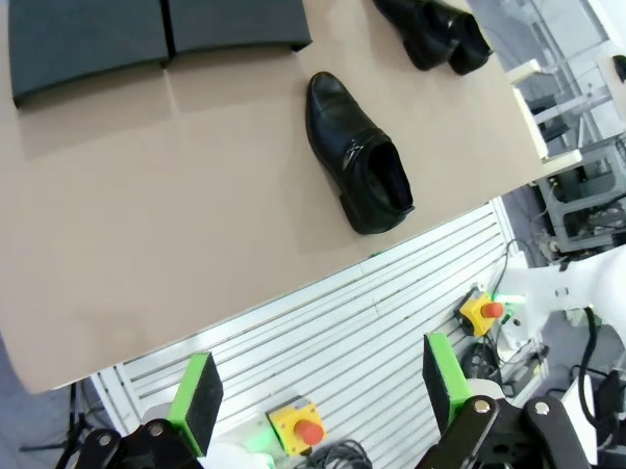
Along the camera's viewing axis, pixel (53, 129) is 40.3 cm out.
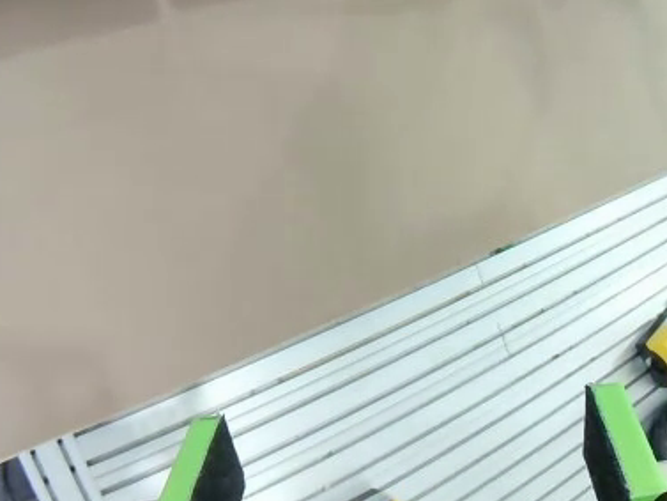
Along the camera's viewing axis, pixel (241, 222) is 49.6 cm out.
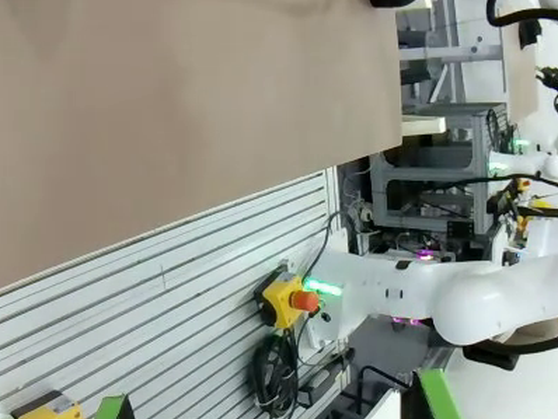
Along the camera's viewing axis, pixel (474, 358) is 311.5 cm out.
